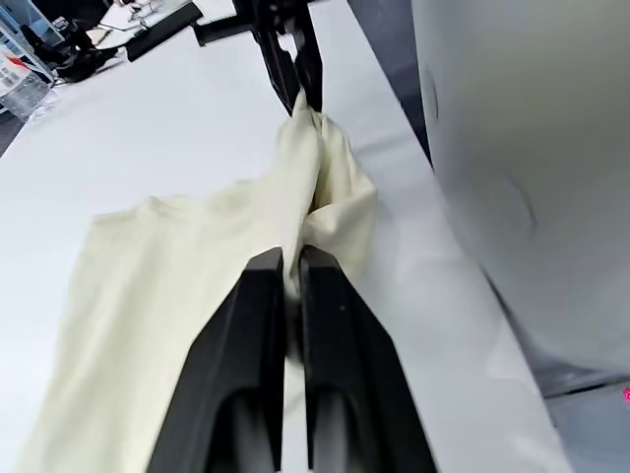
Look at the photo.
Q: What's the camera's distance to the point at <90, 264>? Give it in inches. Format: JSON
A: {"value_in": 11.6}
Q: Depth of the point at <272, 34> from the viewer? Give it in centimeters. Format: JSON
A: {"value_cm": 21.1}
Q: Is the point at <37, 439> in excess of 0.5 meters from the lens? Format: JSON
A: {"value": false}
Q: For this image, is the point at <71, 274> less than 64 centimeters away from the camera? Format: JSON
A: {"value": true}
